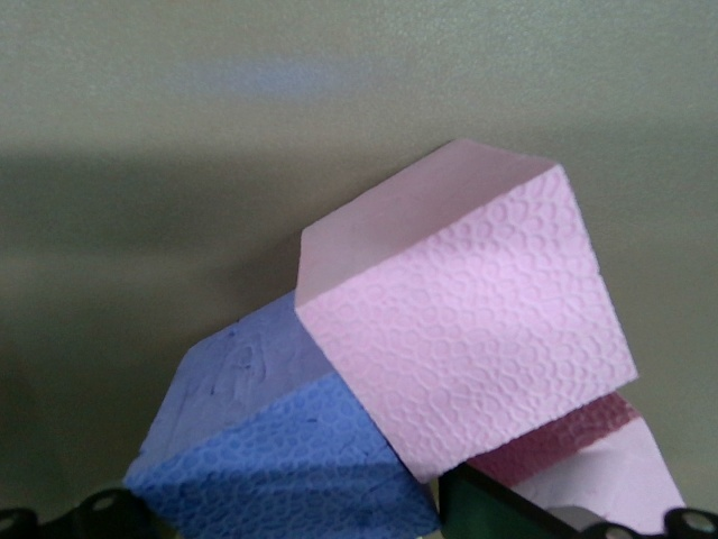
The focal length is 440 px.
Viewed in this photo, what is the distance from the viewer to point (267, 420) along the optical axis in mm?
101

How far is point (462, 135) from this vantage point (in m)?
0.137

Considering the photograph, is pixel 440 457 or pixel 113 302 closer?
pixel 440 457

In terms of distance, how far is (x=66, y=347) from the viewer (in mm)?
150

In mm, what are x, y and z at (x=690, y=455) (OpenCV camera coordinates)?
(153, 85, 200)

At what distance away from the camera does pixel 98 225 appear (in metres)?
0.136

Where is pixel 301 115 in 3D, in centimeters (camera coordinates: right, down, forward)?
(-1.8, -4.7, 13.0)

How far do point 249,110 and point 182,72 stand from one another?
0.068 feet

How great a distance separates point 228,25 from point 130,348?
110 millimetres

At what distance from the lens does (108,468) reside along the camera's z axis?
17.0 centimetres

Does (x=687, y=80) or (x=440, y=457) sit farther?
(x=687, y=80)

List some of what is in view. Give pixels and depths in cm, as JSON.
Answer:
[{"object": "pink block", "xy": [471, 326], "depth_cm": 9.5}, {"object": "violet-blue block", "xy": [281, 449], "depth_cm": 10.4}]

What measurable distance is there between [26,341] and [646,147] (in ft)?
0.723

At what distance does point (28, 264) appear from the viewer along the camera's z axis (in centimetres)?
13.8

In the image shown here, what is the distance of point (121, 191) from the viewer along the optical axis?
0.436 feet

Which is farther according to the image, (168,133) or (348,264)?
(168,133)

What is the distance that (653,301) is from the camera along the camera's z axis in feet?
0.546

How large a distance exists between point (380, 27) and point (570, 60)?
0.059 m
